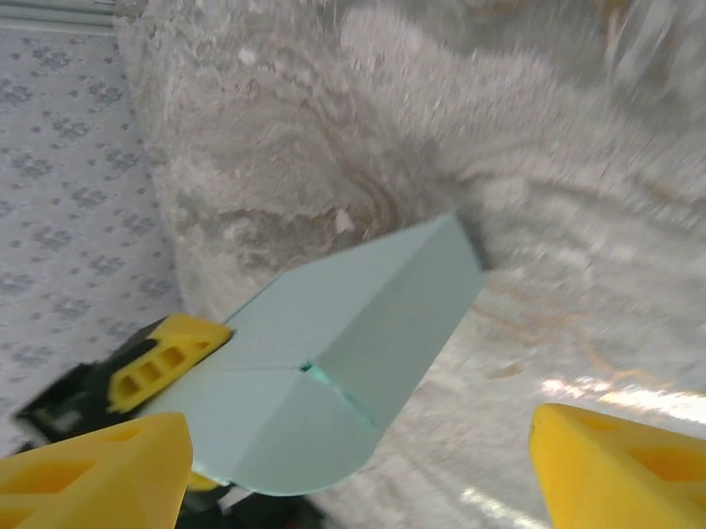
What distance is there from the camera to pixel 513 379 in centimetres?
22.0

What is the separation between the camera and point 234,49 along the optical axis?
381mm

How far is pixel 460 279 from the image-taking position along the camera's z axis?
7.83 inches

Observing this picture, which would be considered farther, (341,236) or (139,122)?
(139,122)

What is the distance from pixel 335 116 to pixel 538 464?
0.248 meters

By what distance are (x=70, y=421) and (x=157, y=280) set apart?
0.594 m

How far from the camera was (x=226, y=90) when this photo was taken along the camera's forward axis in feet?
1.356

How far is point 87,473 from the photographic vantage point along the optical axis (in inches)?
2.60

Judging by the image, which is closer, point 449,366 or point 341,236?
point 449,366

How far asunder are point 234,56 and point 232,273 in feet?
0.789

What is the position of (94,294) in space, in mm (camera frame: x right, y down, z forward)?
(-428, 49, 703)

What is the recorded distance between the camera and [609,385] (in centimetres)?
18.0

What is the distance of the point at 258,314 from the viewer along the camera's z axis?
250 mm

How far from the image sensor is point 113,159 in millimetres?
731

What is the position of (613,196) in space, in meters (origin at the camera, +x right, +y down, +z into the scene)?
(0.099, -0.026, 0.163)

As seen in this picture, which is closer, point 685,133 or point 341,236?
point 685,133

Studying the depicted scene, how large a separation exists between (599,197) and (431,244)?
0.225ft
